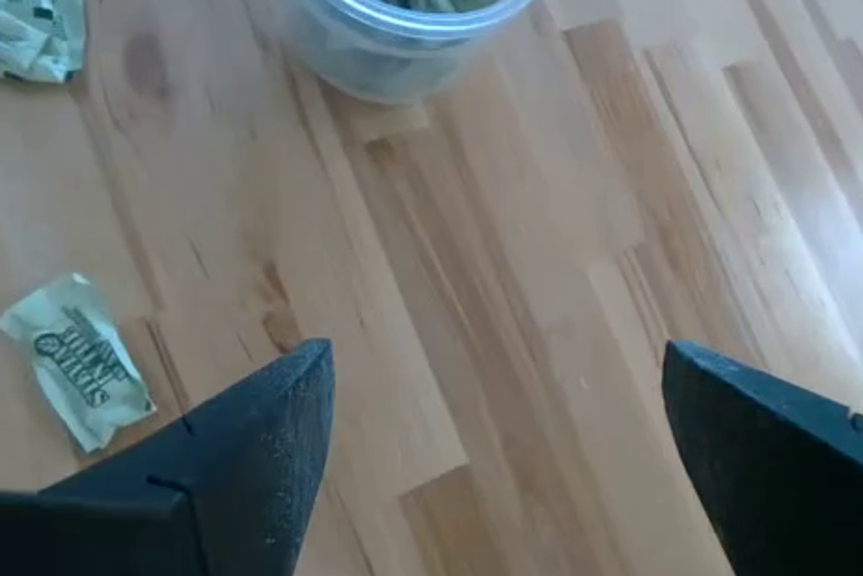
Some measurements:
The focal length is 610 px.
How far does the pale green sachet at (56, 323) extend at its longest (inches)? 2.3 in
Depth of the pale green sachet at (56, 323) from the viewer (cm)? 21.7 cm
